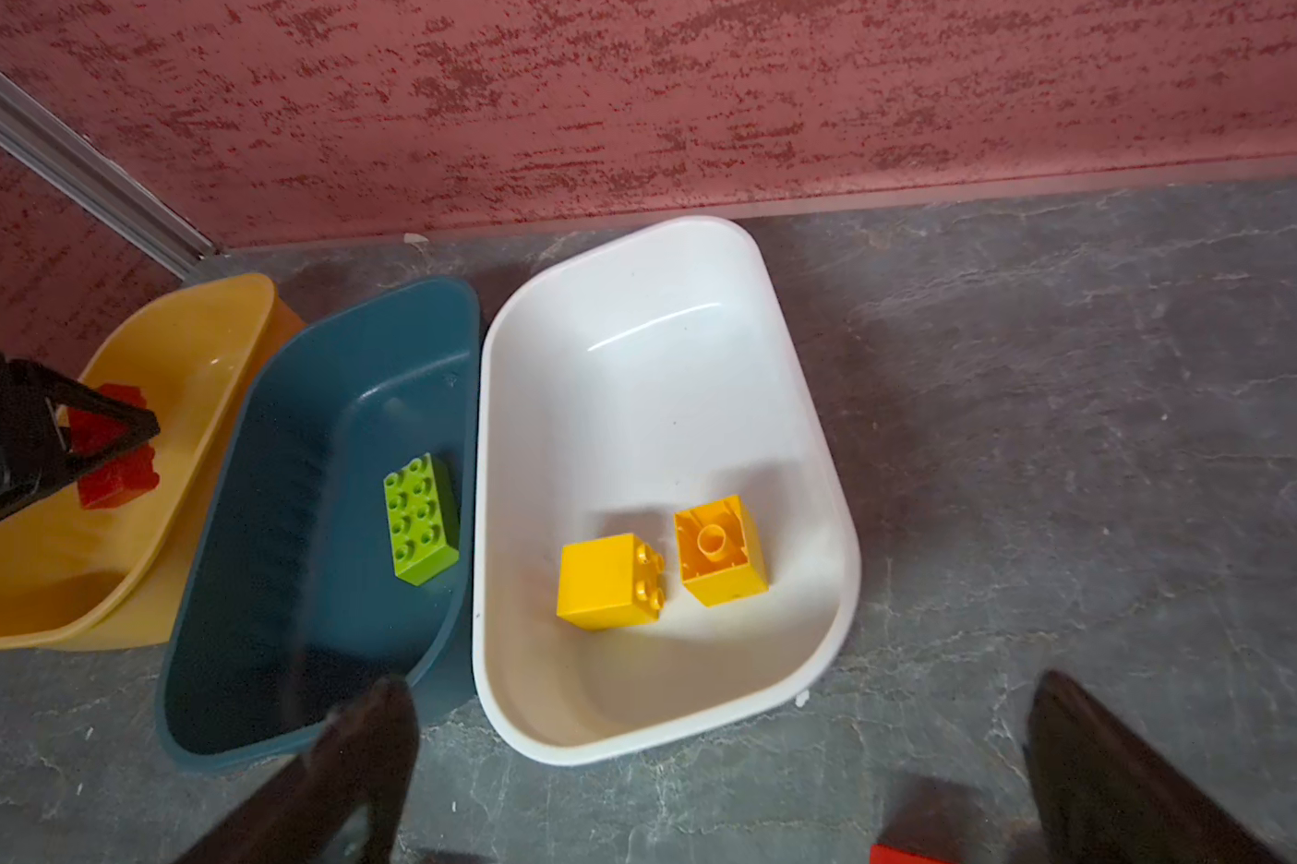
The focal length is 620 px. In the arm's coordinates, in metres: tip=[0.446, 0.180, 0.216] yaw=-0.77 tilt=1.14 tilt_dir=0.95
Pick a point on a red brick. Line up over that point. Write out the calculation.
Red brick: pixel (115, 482)
Where the gripper would land: (861, 809)
Gap right in the picture ≈ -0.390 m
Gap up in the picture ≈ 0.150 m
Picture right, in the arm's axes = (cos(yaw), sin(yaw)) = (cos(-0.77), sin(-0.77)) = (0.718, -0.696)
Picture up, in the arm's axes = (-sin(yaw), cos(yaw)) = (0.696, 0.718)
Move = gap right × picture right + gap up × picture up = -0.390 × (0.718, -0.696) + 0.150 × (0.696, 0.718) = (-0.176, 0.379) m
New position = tip + move = (0.446, 0.180) + (-0.176, 0.379) = (0.270, 0.559) m
Length of the move = √((-0.176)² + 0.379²) = 0.418 m
Lined up before the move (within 0.02 m)? 0.418 ≥ 0.02, so no
